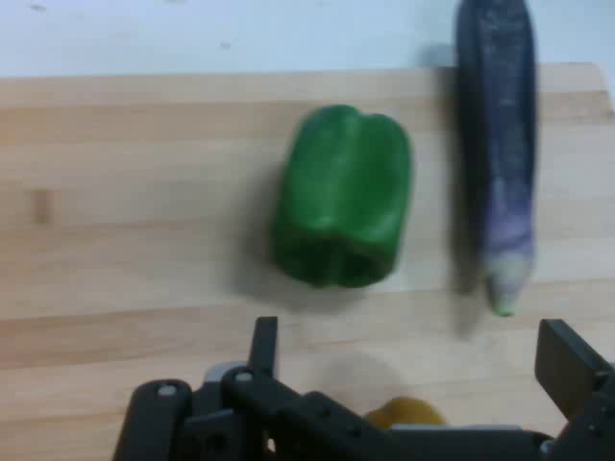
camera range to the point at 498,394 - 12 in
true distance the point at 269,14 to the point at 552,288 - 10 in
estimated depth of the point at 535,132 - 13 in
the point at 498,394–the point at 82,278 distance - 9 in
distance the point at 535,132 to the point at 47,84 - 11 in
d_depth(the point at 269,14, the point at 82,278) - 3 in
